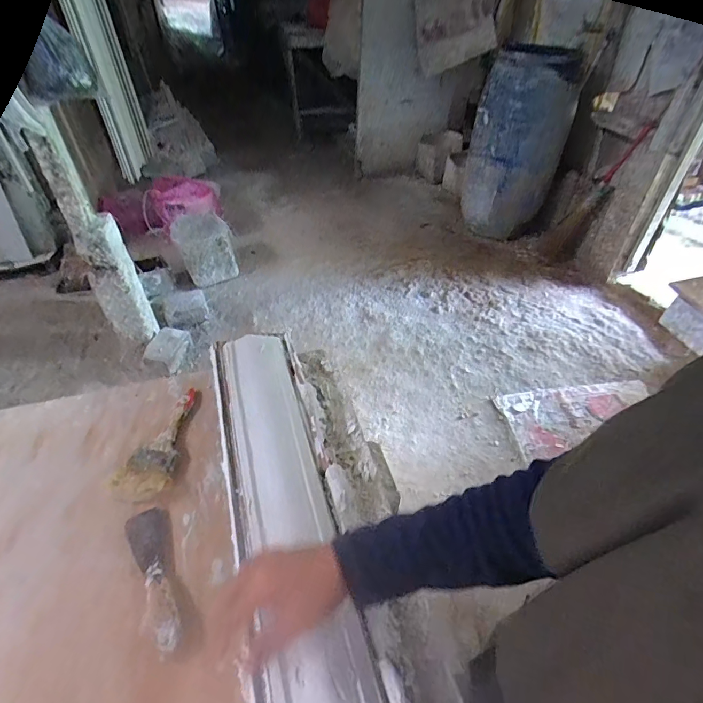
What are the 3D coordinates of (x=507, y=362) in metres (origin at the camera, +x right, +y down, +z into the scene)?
(0.722, 0.051, 1.964)

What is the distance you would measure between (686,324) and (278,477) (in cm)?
91.2

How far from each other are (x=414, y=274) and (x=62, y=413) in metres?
2.079

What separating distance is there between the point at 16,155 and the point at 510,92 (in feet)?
8.246

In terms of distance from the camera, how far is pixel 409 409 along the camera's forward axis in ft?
5.709

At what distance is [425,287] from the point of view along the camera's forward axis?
7.802 feet

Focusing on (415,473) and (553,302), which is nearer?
(415,473)

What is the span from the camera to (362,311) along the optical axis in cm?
222.0

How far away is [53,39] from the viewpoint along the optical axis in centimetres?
117.4

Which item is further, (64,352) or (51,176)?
(64,352)

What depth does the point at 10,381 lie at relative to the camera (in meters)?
1.806

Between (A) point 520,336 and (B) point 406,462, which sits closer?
(B) point 406,462

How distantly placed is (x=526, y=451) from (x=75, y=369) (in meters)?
1.983

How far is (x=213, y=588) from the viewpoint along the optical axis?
0.488 m

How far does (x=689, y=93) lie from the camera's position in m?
2.010

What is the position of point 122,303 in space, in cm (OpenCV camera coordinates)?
(-95.1, -19.8, 175.6)

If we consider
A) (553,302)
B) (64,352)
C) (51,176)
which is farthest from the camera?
(553,302)

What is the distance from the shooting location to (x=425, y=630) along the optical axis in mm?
449

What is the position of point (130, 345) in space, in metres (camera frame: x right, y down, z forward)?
(-1.031, -0.029, 1.977)

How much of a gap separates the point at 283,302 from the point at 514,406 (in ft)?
4.077

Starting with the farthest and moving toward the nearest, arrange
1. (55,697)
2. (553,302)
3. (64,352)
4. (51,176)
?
(553,302) → (64,352) → (51,176) → (55,697)

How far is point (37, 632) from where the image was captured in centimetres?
44.9

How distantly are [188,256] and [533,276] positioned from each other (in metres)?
1.980
